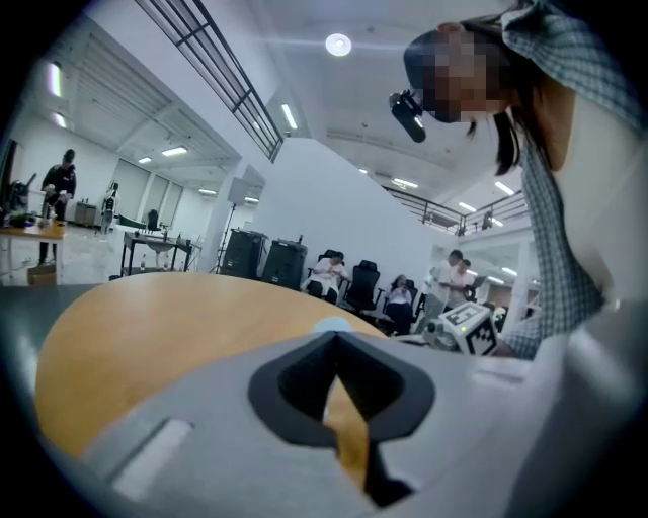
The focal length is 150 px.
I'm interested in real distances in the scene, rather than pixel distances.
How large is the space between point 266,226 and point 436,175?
5.87 m

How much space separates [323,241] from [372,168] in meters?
4.71

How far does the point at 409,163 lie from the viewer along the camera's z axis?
4452 mm

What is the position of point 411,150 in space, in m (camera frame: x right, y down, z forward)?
(2.686, -3.451, 3.913)

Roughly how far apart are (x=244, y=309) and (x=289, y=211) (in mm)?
2532

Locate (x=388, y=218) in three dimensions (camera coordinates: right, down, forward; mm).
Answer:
(1122, -742, 2655)

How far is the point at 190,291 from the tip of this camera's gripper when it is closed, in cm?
55.7

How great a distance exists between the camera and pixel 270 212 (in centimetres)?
277.4

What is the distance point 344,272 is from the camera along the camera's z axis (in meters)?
2.38

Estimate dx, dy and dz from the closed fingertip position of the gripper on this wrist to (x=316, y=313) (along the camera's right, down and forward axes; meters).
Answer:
(-0.054, 0.185, 0.533)

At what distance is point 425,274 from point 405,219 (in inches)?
43.71

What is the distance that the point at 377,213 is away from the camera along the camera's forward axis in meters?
2.66

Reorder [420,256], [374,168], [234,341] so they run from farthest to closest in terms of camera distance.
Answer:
[374,168]
[420,256]
[234,341]

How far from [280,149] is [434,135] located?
4.10 metres

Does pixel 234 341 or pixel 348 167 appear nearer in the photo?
pixel 234 341

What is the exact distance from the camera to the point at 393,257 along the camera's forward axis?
2.62 meters

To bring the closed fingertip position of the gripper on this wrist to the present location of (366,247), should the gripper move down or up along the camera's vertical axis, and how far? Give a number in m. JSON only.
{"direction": "up", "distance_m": 0.248}

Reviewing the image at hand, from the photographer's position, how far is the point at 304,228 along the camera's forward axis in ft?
8.84

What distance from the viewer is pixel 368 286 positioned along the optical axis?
8.165 feet

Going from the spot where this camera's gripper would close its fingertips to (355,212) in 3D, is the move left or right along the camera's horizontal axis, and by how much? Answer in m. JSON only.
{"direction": "right", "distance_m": 0.510}

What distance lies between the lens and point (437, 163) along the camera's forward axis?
12.921 ft

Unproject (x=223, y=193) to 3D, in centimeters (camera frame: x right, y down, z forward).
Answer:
(-168.9, -105.4, 210.7)

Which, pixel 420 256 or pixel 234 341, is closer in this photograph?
pixel 234 341

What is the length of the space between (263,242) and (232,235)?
515 millimetres

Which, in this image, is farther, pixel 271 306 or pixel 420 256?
pixel 420 256

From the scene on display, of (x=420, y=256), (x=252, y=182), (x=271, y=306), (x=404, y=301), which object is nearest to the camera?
(x=271, y=306)

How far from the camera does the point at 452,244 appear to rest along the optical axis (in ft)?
12.34
